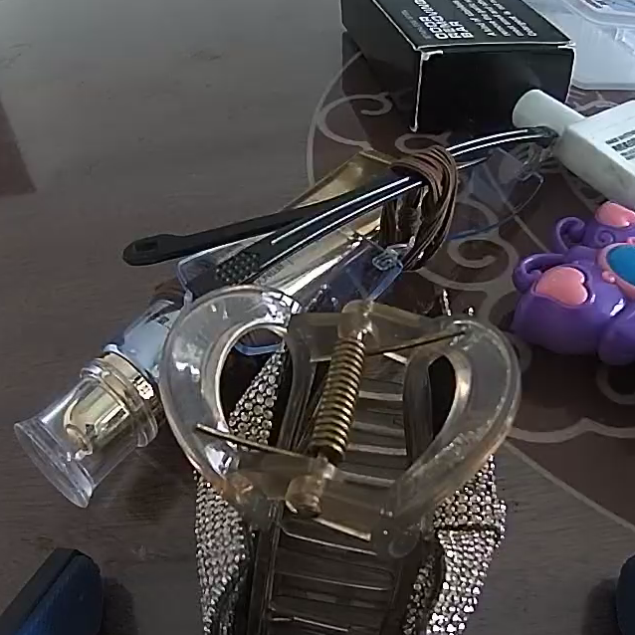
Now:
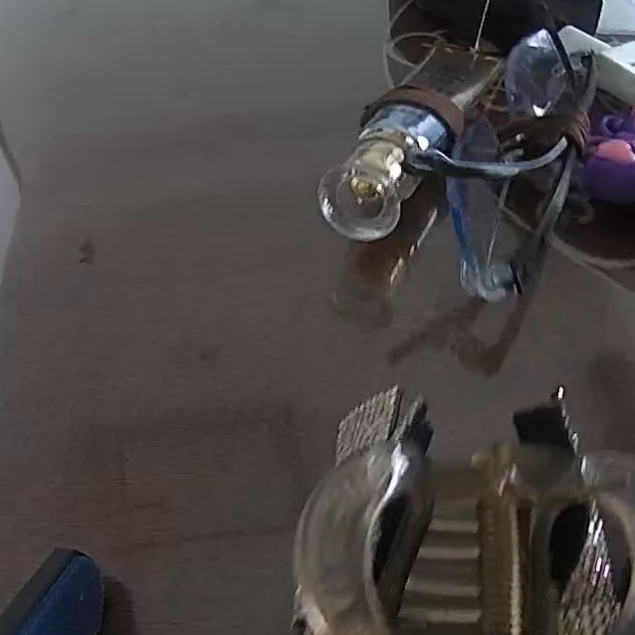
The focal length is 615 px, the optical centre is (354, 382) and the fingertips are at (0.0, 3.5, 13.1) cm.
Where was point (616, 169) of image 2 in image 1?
[560, 313]
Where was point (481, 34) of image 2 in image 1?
[418, 109]
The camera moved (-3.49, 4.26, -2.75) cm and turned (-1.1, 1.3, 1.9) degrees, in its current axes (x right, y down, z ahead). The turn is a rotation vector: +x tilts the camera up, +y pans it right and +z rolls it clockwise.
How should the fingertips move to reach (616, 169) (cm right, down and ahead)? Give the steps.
In image 1: (560, 313)
Lens distortion: too large to triangulate
Estimated depth ≈ 16.0 cm
Right of the camera ≈ 7.7 cm
Down from the camera ≈ -6.2 cm
Offset = (right, down, depth) − fingertips = (7.7, -6.2, 16.0) − (0.0, 3.5, 13.1) = (7.7, -9.7, 2.9) cm
Is that point where the fingertips would close? no
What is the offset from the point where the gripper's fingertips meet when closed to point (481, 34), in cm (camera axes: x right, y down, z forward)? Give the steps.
In image 1: (418, 109)
Lens distortion: too large to triangulate
Estimated depth ≈ 21.3 cm
Right of the camera ≈ 5.1 cm
Down from the camera ≈ -13.9 cm
Offset = (right, down, depth) − fingertips = (5.1, -13.9, 21.3) − (0.0, 3.5, 13.1) = (5.1, -17.4, 8.2) cm
Is that point where the fingertips would close? no
